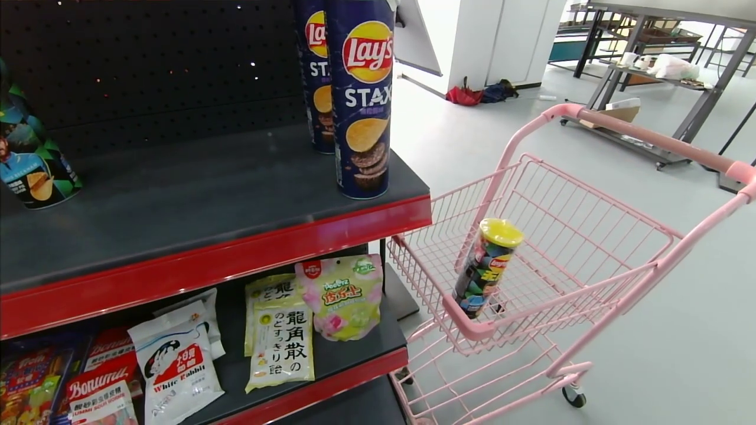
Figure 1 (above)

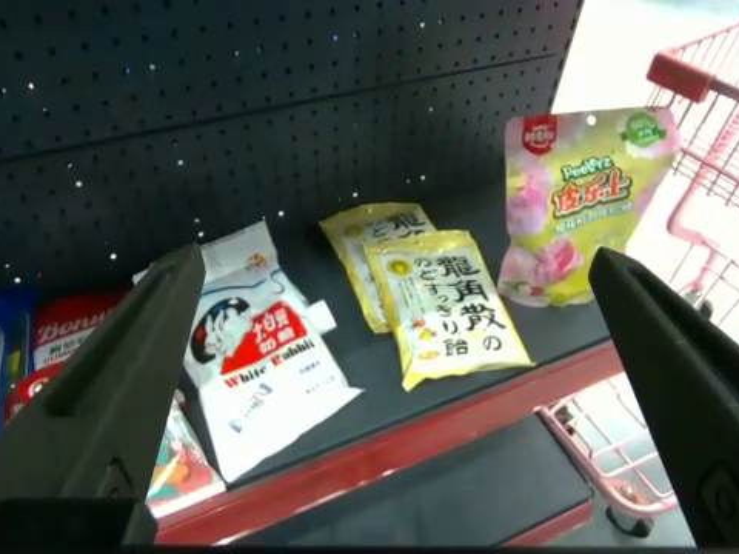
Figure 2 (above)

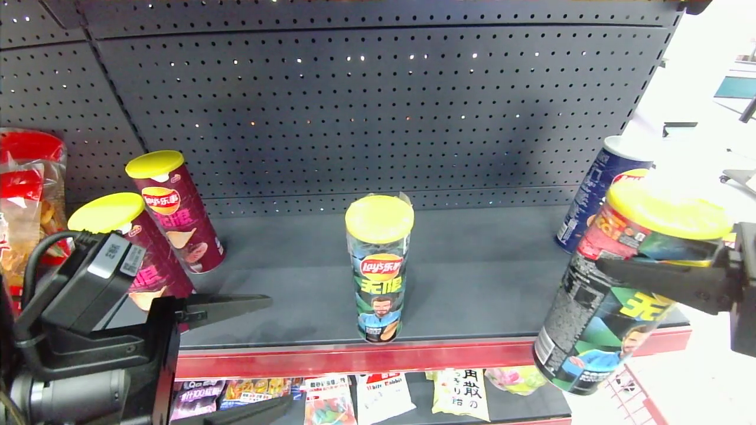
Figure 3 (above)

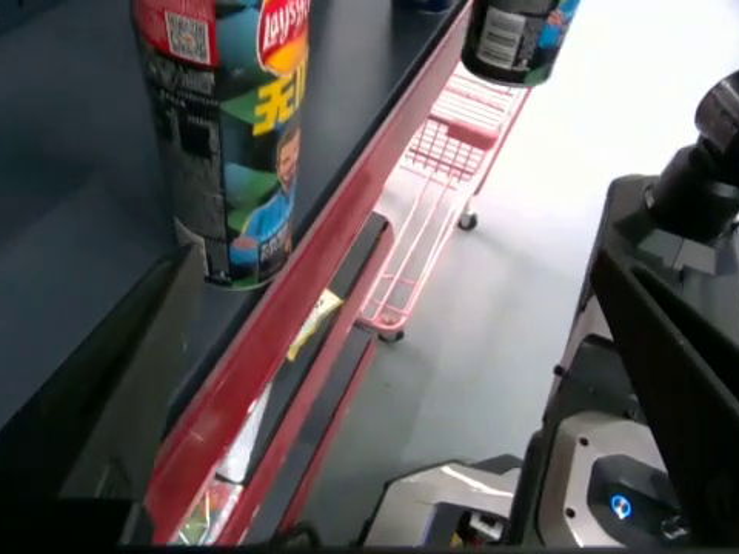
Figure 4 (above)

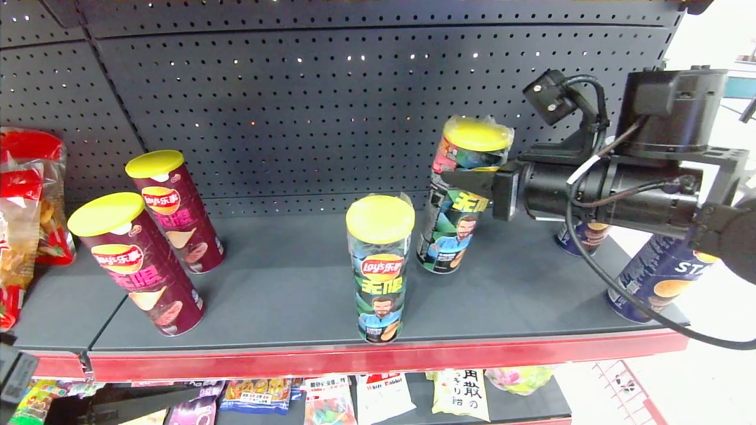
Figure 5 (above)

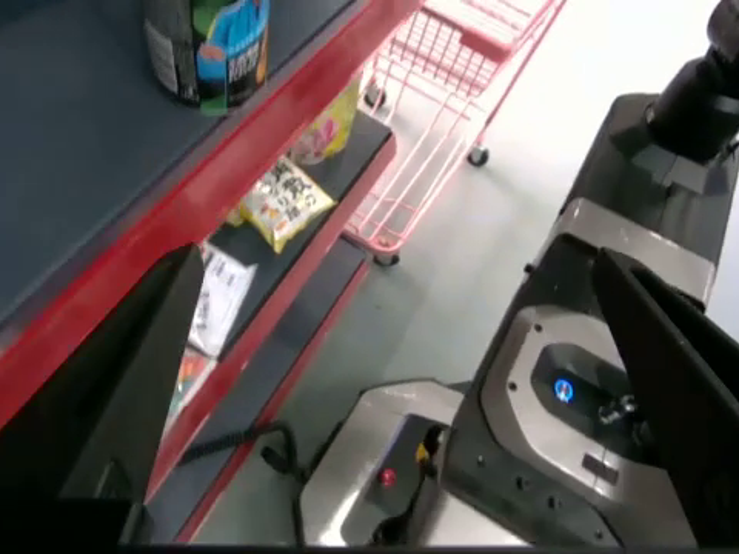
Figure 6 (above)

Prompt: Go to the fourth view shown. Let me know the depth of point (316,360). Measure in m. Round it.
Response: 0.74

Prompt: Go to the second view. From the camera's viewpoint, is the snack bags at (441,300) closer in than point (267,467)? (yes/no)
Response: no

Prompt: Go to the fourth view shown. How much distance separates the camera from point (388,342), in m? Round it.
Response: 1.45

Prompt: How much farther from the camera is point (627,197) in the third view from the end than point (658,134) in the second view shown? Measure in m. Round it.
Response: 0.09

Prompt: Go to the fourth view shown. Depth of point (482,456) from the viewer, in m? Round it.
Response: 1.31

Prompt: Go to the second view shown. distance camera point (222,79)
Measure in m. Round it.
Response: 0.48

